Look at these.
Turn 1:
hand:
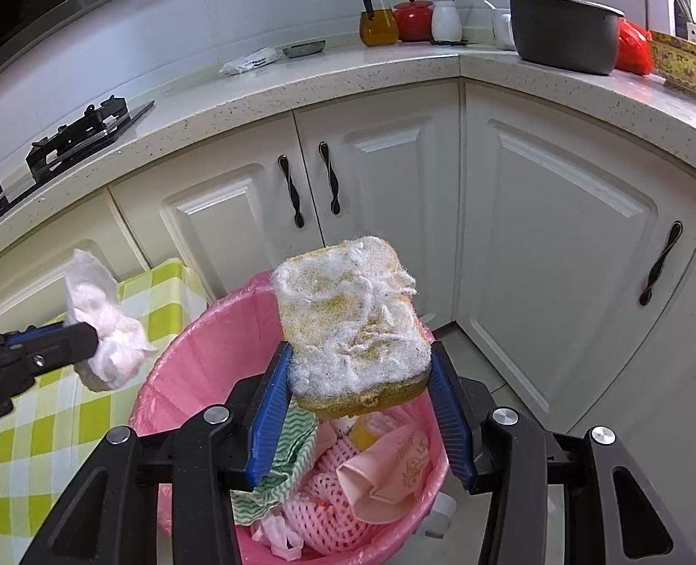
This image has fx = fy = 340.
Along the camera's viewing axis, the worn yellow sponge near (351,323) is 0.115 m out.
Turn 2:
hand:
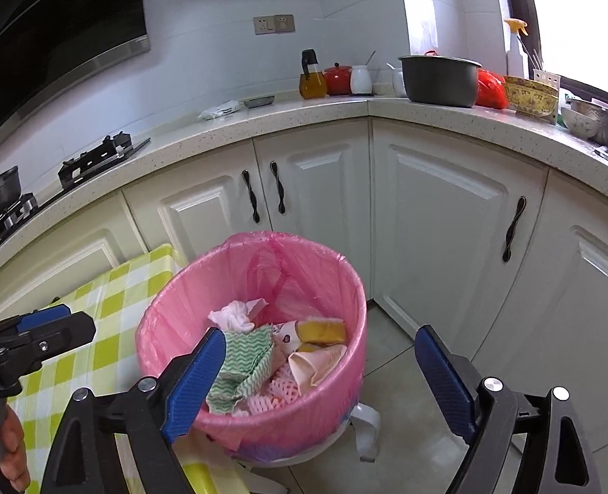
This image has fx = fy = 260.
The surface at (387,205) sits 0.677 m from the camera.
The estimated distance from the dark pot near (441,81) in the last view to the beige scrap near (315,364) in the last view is 0.524 m.
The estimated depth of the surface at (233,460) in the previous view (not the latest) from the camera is 0.069 m.
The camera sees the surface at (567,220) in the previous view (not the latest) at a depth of 0.408 m.
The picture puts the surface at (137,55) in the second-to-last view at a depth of 0.648 m.
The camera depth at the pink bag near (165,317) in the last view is 0.267 m.
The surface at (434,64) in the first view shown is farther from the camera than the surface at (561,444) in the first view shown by 0.357 m.
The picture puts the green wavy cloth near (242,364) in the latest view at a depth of 0.286 m.
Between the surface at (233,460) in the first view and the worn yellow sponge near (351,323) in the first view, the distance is 0.061 m.
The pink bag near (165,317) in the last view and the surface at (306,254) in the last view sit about 0.183 m from each other.
